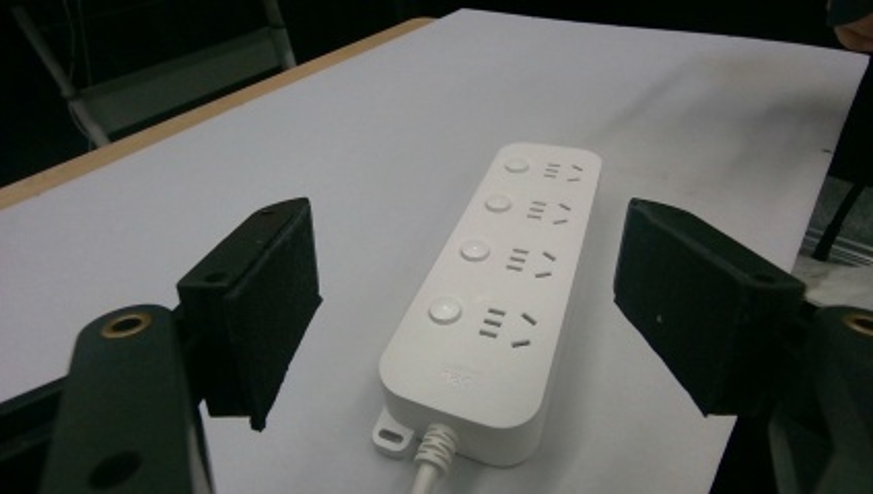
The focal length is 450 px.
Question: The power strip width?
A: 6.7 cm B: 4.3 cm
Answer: A: 6.7 cm

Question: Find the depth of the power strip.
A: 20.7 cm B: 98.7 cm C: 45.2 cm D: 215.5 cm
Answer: A: 20.7 cm

